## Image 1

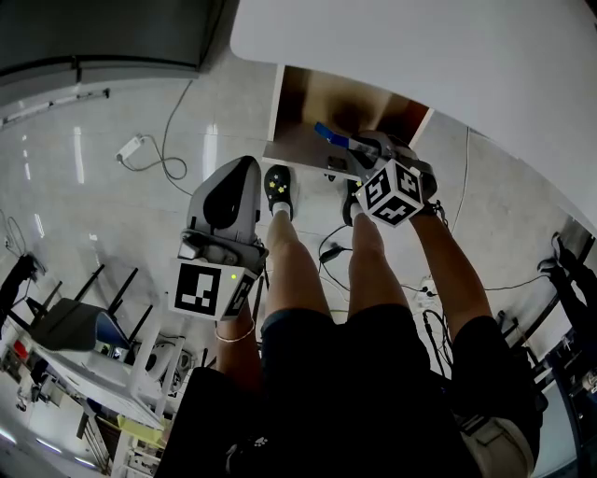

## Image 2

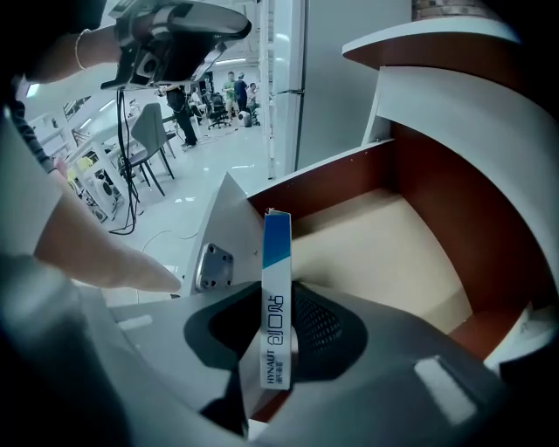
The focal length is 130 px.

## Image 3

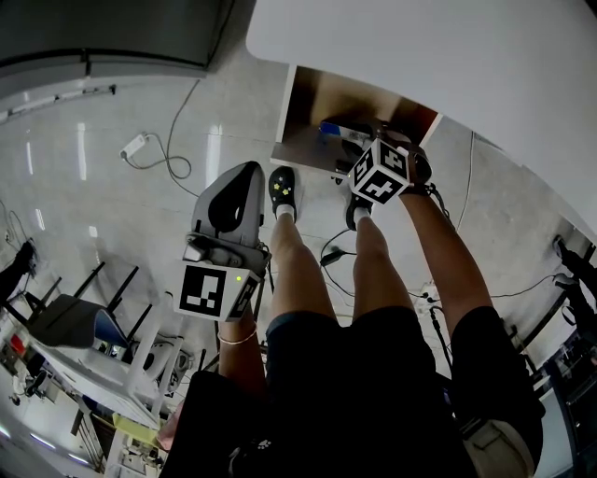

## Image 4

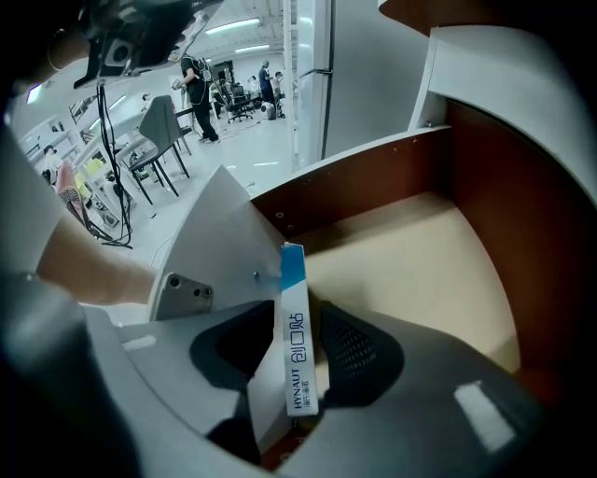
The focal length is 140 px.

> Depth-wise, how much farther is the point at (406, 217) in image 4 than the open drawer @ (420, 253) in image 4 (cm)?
2.7 cm
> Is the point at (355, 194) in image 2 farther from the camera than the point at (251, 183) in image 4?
no
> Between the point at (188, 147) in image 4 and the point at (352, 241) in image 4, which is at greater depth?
the point at (188, 147) in image 4
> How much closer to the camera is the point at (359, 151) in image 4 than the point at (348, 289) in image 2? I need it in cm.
3.3 cm
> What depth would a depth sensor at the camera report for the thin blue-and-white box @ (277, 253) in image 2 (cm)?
10.3 cm
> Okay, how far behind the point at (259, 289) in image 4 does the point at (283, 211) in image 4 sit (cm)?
5.0 cm
